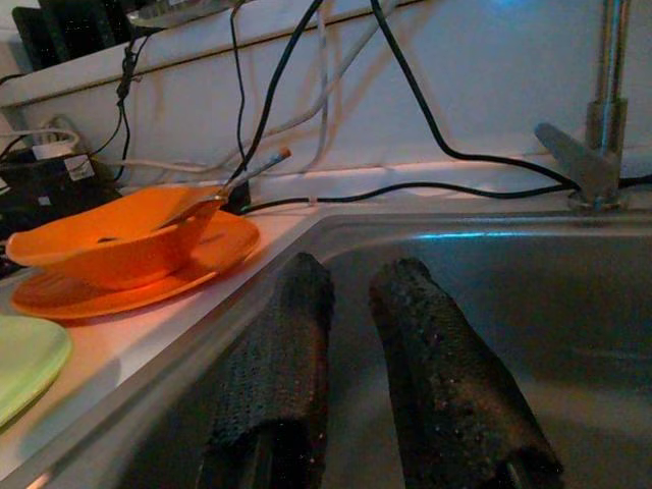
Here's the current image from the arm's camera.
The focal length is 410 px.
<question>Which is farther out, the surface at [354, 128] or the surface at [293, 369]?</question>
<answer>surface at [354, 128]</answer>
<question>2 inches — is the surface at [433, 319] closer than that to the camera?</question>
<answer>No</answer>
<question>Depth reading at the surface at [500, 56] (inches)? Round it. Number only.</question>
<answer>14</answer>
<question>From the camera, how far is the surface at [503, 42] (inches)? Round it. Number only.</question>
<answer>14</answer>
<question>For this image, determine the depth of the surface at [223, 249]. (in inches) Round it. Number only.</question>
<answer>16</answer>
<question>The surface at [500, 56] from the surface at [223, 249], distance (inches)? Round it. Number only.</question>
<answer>12</answer>
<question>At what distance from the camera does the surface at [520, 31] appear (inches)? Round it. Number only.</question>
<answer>14</answer>
